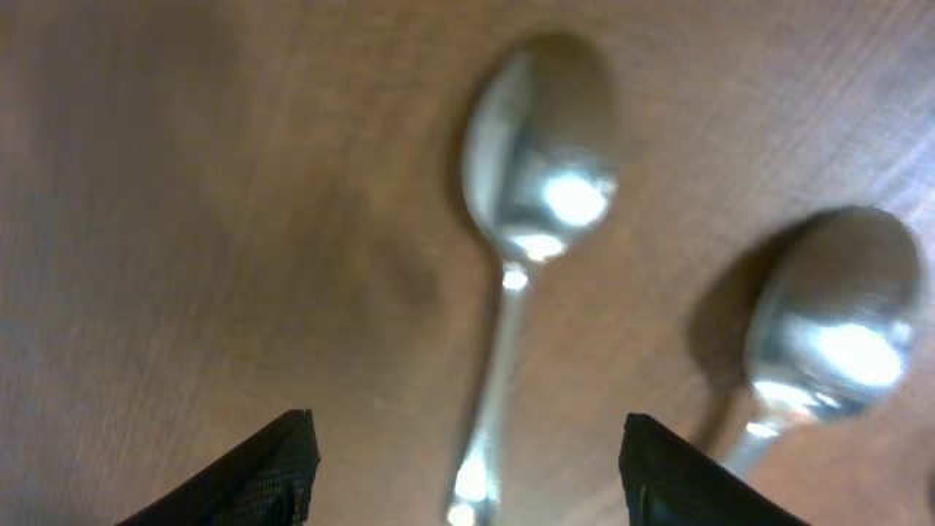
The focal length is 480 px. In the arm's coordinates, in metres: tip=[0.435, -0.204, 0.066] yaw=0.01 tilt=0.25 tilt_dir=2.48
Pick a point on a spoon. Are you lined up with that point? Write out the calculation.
Spoon: pixel (829, 336)
Where the gripper would land: (504, 307)
Gap right in the picture ≈ 0.098 m
Gap up in the picture ≈ 0.001 m
Picture right, in the arm's axes = (cos(yaw), sin(yaw)) = (cos(0.01), sin(0.01)) = (1.000, 0.010)
Picture up, in the arm's axes = (-sin(yaw), cos(yaw)) = (-0.010, 1.000)
Move = gap right · picture right + gap up · picture up = 0.098 · (1.000, 0.010) + 0.001 · (-0.010, 1.000) = (0.098, 0.002) m
Target = tip + move = (0.435, -0.204) + (0.098, 0.002) = (0.533, -0.202) m
Distance to move = √(0.098² + 0.002²) = 0.098 m
Lined up (within 0.02 m)? 0.098 ≥ 0.02, so no
